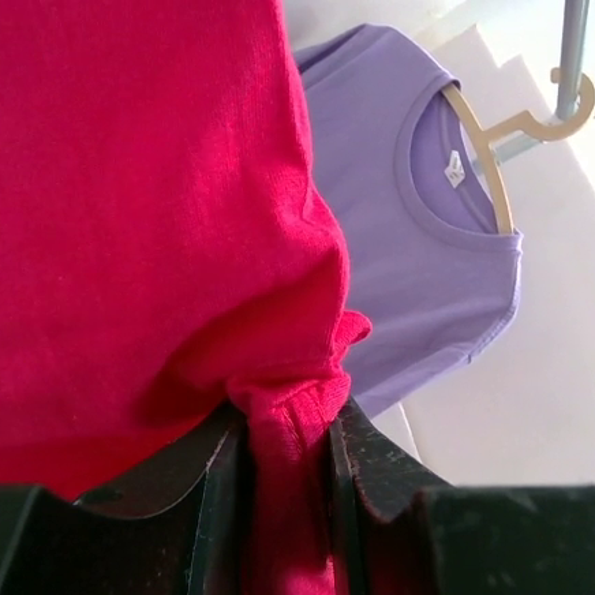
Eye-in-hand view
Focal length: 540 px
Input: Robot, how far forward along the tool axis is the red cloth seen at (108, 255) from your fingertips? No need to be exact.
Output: 19 mm
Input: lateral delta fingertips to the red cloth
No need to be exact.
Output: 45 mm to the left
